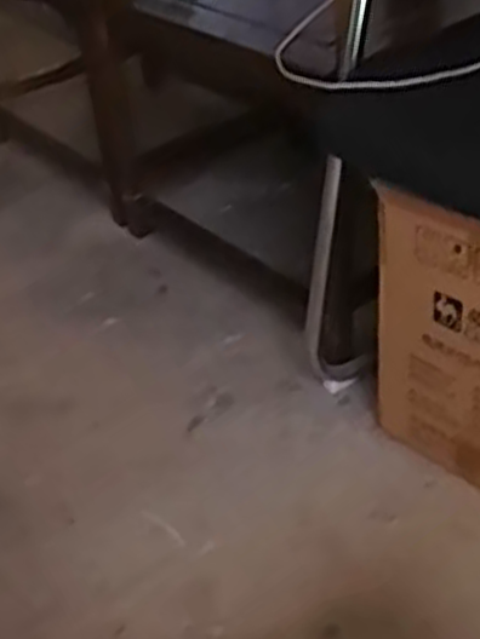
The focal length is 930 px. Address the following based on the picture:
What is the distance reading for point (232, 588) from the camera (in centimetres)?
104.3

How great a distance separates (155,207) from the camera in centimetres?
174.7

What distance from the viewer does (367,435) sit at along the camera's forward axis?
4.071 feet

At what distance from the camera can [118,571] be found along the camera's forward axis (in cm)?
109.1

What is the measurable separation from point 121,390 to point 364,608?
1.678 feet

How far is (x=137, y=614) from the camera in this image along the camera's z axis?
103.5 centimetres

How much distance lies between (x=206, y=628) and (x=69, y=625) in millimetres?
161

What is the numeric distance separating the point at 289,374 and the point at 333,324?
119 millimetres

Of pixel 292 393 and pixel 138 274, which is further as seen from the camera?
pixel 138 274

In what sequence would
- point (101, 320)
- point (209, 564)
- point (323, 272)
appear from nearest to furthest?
point (209, 564), point (323, 272), point (101, 320)

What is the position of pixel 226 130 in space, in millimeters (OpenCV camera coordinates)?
(-27, -361, 1811)

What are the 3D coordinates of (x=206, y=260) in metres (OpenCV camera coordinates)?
(-0.059, -0.102, 1.645)

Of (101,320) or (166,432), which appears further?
(101,320)

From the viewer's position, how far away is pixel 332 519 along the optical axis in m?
1.121

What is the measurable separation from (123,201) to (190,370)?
490 mm

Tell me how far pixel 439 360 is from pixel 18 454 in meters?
0.577

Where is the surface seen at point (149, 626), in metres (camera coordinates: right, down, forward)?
(-0.101, 0.342, 1.016)

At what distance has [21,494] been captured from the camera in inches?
47.54

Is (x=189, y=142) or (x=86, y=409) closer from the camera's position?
(x=86, y=409)

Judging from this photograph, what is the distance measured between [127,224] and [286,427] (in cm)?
63.8

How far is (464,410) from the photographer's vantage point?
1.076m

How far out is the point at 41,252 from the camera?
1739mm

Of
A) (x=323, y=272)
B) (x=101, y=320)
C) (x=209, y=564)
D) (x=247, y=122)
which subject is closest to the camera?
(x=209, y=564)
